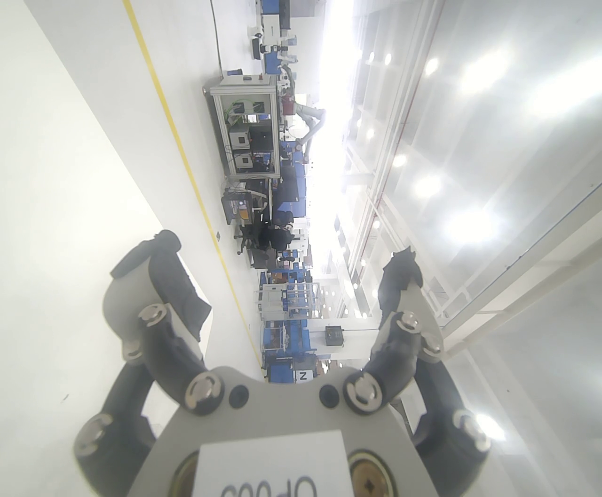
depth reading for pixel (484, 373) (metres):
4.28
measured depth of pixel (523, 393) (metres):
3.62
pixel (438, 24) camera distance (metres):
4.32
